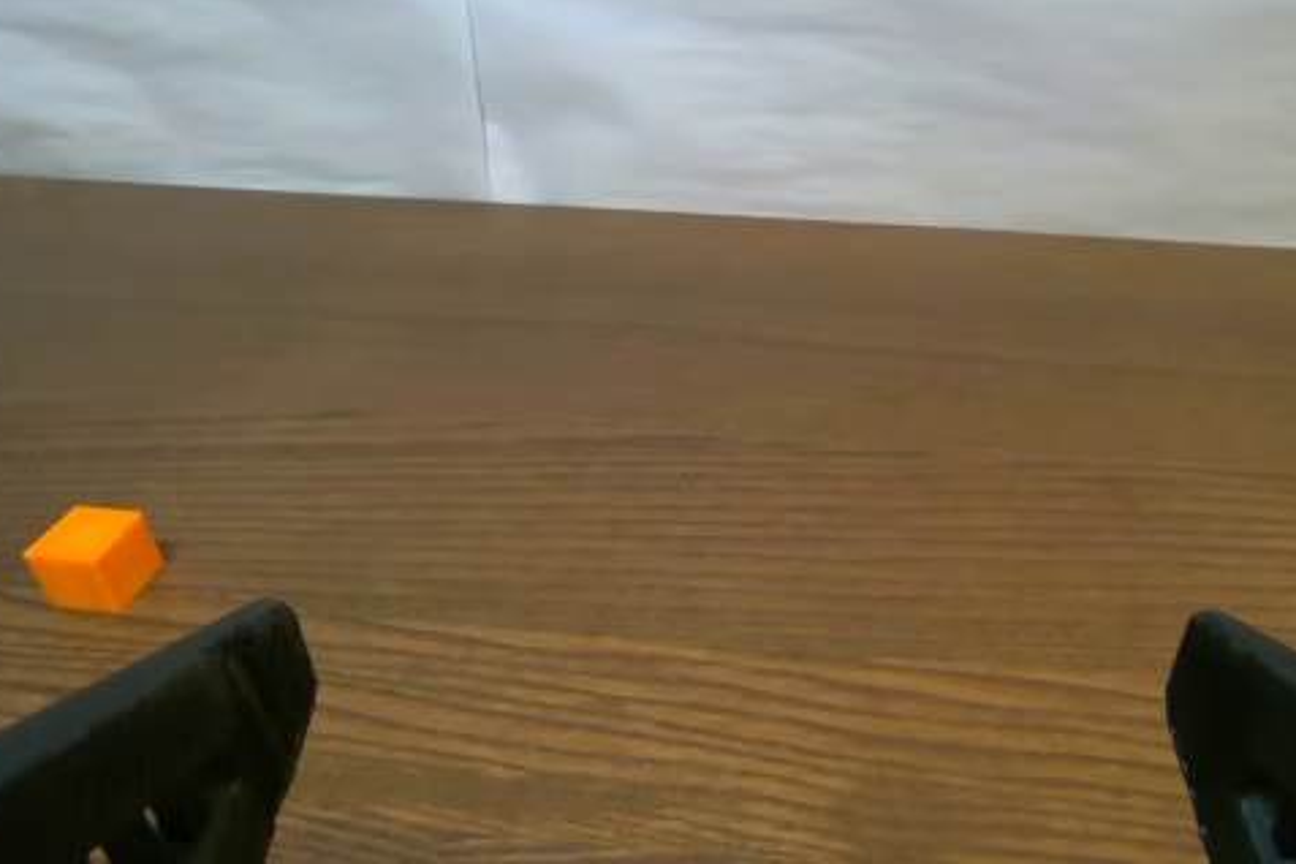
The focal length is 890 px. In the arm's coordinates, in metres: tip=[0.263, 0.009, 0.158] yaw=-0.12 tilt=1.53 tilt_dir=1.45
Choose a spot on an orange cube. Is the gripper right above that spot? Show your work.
Orange cube: pixel (93, 555)
Where the gripper would land: below the image
Error right in the image ≈ -0.226 m
Error up in the image ≈ 0.162 m
Image right, in the arm's axes = (cos(yaw), sin(yaw)) = (cos(-0.12), sin(-0.12)) = (0.993, -0.120)
Image up, in the arm's axes = (-sin(yaw), cos(yaw)) = (0.120, 0.993)
Move = error right × image right + error up × image up = -0.226 × (0.993, -0.120) + 0.162 × (0.120, 0.993) = (-0.205, 0.188) m
Target = tip + move = (0.263, 0.009) + (-0.205, 0.188) = (0.058, 0.197) m
Length of the move = √((-0.205)² + 0.188²) = 0.278 m
Lined up (within 0.02 m)? 0.278 ≥ 0.02, so no
